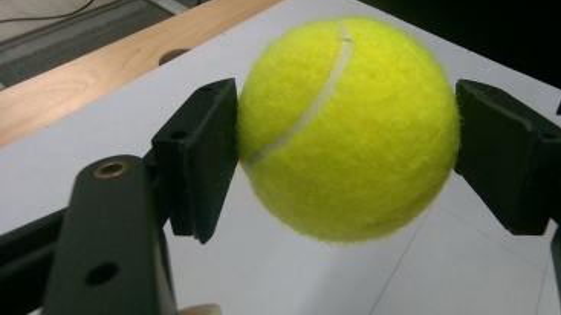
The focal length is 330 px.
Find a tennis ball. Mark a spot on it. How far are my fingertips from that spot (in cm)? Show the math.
Where the fingertips would meet: pixel (338, 117), depth: about 10.8 cm
Tennis ball: pixel (347, 124), depth: about 8.2 cm
Ahead = object depth - fingertip depth = 8.2 - 10.8 = -2.6 cm
Right of the fingertips: about 0.1 cm
Down from the fingertips: about 0.3 cm
Straight-line distance = sqrt(ahead^2 + right^2 + down^2) = sqrt((-2.6)^2 + 0.1^2 + 0.3^2) = 2.6 cm
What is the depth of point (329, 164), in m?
0.09
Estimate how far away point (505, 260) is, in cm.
25.0
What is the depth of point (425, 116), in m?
0.09
